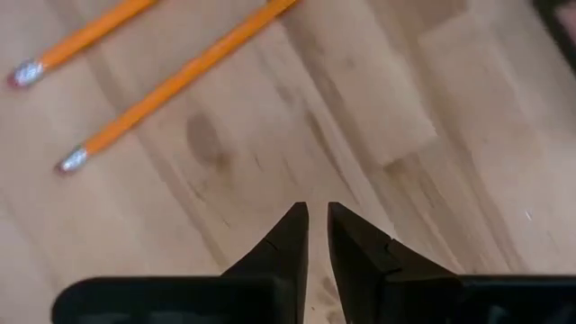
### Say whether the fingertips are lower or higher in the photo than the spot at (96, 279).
higher

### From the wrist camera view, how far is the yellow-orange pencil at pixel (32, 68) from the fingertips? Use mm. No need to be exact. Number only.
163

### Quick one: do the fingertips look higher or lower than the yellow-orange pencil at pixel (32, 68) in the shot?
lower

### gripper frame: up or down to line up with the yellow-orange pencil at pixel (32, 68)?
up

